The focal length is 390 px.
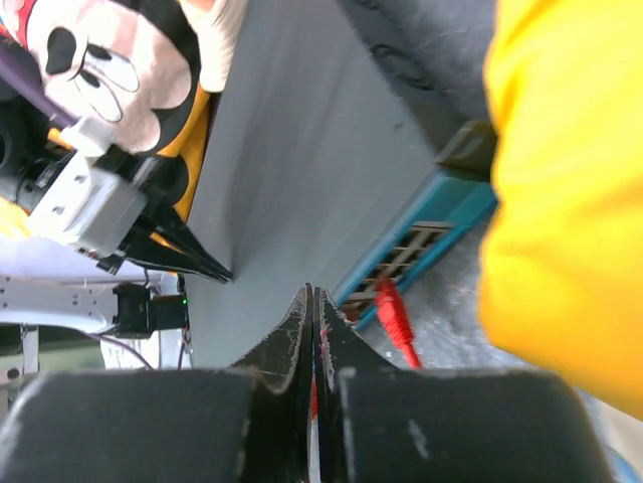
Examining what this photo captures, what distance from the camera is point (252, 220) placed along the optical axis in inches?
12.66

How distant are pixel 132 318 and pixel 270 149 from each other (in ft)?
1.574

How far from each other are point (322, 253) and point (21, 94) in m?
0.197

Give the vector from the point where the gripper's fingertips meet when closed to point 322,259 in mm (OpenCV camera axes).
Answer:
(3, -12, 70)

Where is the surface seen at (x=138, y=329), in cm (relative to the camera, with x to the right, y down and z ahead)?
(-29.8, 14.3, 64.2)

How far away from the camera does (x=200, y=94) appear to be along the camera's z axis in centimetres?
55.5

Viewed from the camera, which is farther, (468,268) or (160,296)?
(160,296)

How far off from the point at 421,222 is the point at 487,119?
0.207 ft

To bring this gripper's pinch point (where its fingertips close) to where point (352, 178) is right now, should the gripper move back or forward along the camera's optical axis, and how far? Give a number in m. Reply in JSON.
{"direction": "forward", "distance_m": 0.047}

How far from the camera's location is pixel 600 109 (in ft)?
0.301

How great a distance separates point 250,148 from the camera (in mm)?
332

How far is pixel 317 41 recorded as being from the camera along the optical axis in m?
0.230

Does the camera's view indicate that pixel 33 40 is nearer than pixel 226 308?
No

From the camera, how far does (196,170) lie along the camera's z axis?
649 millimetres

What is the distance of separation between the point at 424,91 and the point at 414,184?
2.17 inches

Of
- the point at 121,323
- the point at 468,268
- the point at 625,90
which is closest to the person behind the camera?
the point at 625,90

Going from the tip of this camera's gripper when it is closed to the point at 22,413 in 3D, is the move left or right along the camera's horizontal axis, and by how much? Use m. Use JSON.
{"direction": "left", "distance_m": 0.023}

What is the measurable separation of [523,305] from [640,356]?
2.8cm

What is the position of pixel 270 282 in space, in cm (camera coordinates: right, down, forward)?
(-3.5, 2.8, 28.3)

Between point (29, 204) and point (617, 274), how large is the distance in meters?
0.331

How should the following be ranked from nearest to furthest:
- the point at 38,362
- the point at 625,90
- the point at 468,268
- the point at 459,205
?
the point at 625,90 → the point at 459,205 → the point at 468,268 → the point at 38,362

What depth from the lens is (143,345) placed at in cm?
90.4

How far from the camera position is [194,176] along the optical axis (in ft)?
2.151

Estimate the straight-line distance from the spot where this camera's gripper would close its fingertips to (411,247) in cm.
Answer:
6.0

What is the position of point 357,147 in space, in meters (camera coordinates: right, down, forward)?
(0.018, -0.046, 0.192)

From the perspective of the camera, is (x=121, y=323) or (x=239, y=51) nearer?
(x=239, y=51)

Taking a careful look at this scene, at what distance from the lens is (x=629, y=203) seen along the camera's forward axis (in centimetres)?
8.7
